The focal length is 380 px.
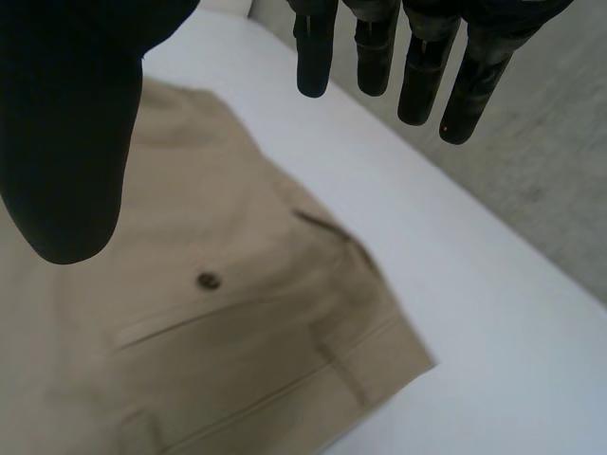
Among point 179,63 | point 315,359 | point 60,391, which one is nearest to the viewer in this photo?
point 60,391

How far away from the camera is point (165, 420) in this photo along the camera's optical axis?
0.217 meters

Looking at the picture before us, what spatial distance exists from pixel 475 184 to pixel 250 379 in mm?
601

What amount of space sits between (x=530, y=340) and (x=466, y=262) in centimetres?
12.2

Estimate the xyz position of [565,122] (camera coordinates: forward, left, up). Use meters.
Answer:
(0.588, -0.422, 0.162)

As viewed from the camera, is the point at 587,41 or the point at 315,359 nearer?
the point at 315,359

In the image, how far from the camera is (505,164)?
65.9 centimetres

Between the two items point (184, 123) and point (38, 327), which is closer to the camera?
point (38, 327)

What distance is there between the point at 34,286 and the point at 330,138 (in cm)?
47.6

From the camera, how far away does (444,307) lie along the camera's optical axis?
1.377 feet

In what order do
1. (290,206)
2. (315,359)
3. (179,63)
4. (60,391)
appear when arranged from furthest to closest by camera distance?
(179,63), (290,206), (315,359), (60,391)

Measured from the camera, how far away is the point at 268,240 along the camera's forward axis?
36.4cm

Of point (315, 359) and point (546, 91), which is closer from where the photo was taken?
point (315, 359)

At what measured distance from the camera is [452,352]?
1.221 feet

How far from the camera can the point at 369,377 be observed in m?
0.305

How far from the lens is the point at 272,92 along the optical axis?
2.144 feet

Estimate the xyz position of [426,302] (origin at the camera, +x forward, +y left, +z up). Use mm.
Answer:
(412, -139, -87)

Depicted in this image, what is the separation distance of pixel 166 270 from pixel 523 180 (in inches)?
24.30

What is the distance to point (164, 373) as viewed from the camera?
23.5cm

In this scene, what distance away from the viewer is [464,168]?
0.708 metres

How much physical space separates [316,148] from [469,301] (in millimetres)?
302

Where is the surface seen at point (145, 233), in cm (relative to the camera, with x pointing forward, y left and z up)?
(31.3, 13.0, -0.8)

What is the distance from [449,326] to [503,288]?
0.161 meters
